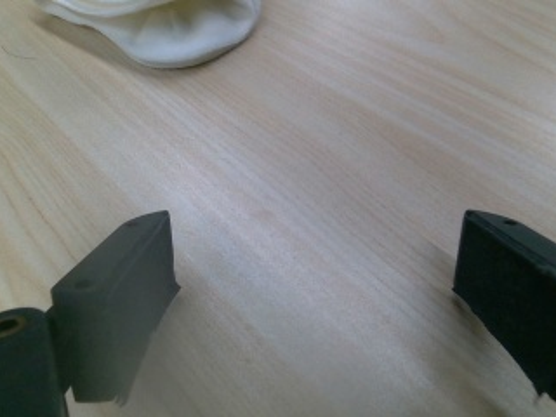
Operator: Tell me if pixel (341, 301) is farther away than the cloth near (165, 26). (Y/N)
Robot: N
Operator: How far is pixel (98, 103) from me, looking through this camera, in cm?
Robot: Roughly 14.4 centimetres.
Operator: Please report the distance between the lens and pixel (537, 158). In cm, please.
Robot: The camera is 12.3 centimetres from pixel (537, 158).
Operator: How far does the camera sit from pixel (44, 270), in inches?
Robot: 4.4 inches from the camera.
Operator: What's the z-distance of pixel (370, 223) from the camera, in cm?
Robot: Estimated at 11.5 centimetres.
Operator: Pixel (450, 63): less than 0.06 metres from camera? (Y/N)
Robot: N
